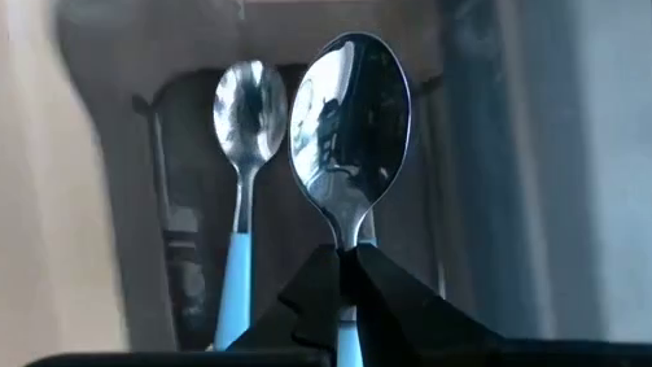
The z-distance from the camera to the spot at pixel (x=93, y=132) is 171 mm.
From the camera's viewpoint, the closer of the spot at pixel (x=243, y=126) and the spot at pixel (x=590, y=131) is the spot at pixel (x=243, y=126).
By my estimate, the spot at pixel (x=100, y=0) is 172 mm from the camera.
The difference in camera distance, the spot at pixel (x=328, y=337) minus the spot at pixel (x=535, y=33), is -167 mm.
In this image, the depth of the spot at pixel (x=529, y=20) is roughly 227 mm.
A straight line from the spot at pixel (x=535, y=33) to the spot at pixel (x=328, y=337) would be 224 mm long.
